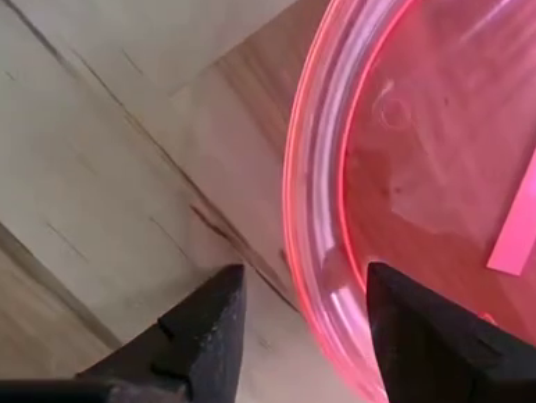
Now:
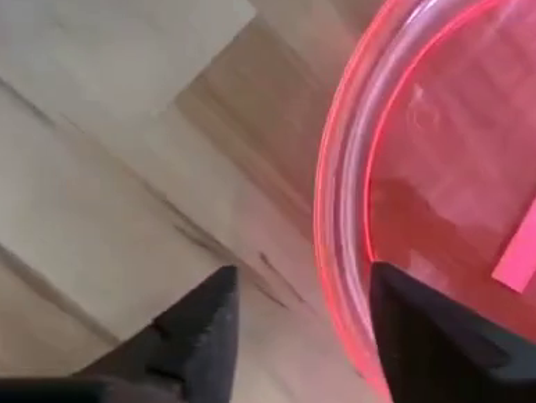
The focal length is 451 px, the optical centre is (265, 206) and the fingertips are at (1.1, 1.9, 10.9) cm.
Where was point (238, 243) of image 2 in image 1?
[258, 237]
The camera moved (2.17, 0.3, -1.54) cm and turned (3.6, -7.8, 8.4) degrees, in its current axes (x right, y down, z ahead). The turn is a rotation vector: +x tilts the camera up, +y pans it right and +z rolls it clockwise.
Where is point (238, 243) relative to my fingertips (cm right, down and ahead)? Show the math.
In image 1: (258, 237)
Lens distortion: small
Without the rotation = (258, 237) rotated by (-3.6, 7.8, -8.4) degrees = (326, 262)
Shift in x = 326 − 238 = 88 px
Pixels from centre = 326 − 265 = 61 px
Depth = (focal length × move right − pixels from centre × move ahead) ÷ shift = (451 × 2.17 − 61 × (-1.54)) ÷ 88 = (978.67 − (-93.94)) ÷ 88 = 1072.61 ÷ 88 = 12.2 cm
Right of the camera = (x − centre x) × depth ÷ focal length = (238 − 265) × 12.2 ÷ 451 = -0.7 cm
Down from the camera = (y − centre y) × depth ÷ focal length = (243 − 206) × 12.2 ÷ 451 = 1.0 cm
From the fingertips = (right, down, depth) − fingertips = (-0.7, 1.0, 12.2) − (1.1, 1.9, 10.9) = (-1.8, -0.9, 1.3) cm
Between the fingers? maybe
